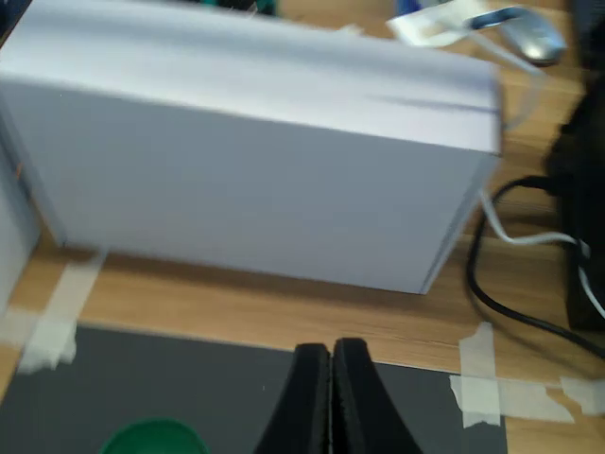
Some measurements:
For this image, determine the depth of point (x=470, y=207). (in millimetres)
About 398 millimeters from the camera.
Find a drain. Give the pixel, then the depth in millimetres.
I don't see a drain.
